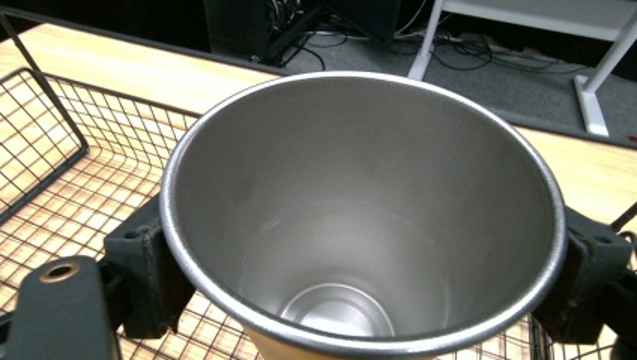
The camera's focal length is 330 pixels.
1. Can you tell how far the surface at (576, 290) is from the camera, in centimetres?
6.6 cm
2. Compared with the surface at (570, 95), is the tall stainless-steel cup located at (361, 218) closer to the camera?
Yep
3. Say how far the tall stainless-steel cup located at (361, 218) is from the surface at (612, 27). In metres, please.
1.717 m
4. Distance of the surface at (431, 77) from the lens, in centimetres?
152.8 cm
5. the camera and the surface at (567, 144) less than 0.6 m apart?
Yep
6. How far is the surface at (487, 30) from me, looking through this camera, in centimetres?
175.1 cm
